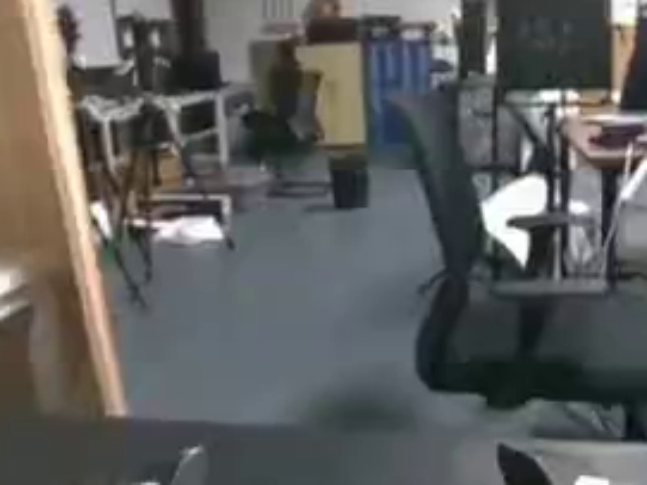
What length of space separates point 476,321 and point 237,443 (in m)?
1.13

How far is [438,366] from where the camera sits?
5.536 feet

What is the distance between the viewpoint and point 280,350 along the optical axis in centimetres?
313.2

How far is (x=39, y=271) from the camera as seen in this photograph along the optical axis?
1322mm

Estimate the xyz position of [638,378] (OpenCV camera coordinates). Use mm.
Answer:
(638, 276, 1565)

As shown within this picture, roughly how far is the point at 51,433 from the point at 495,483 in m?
0.38

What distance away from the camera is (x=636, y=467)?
1.810 feet

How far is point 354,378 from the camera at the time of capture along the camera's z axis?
2.84m

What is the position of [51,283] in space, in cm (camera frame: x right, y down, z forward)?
(-47.5, 7.1, 135.4)

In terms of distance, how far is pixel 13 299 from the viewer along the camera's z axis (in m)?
1.24

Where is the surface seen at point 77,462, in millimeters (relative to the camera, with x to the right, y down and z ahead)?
(-199, 177, 619)

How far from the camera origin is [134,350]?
10.486 ft

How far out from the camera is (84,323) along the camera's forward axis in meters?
1.28

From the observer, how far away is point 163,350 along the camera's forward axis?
3.18 metres
